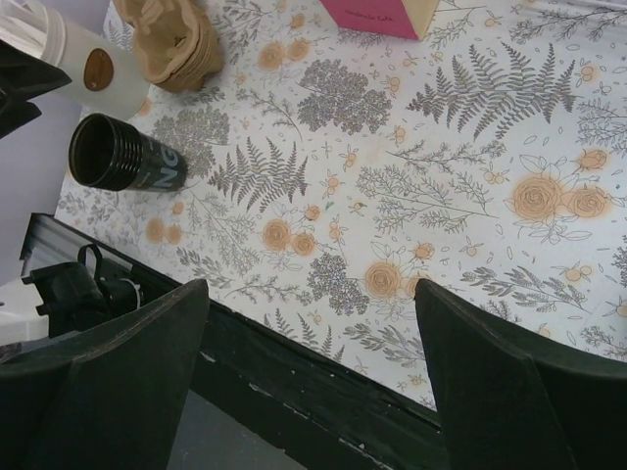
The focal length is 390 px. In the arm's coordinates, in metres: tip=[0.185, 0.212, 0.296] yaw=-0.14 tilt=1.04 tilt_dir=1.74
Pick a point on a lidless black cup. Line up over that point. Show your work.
Lidless black cup: at (114, 157)
Spot straight below the gripper: (435, 280)
Error right in the image ≈ -0.333 m
Error up in the image ≈ 0.139 m
Image right, in the arm's axes = (cos(yaw), sin(yaw)) = (cos(-0.14), sin(-0.14)) = (0.990, -0.140)
Image up, in the arm's axes = (-sin(yaw), cos(yaw)) = (0.140, 0.990)
Move = error right * image right + error up * image up = -0.333 * (0.990, -0.140) + 0.139 * (0.140, 0.990) = (-0.310, 0.184) m
Target = tip + move = (0.185, 0.212) + (-0.310, 0.184) = (-0.125, 0.396) m
Distance to move = sqrt((-0.310)^2 + 0.184^2) = 0.360 m
Lined up already (within 0.02 m)? 0.360 >= 0.02, so no
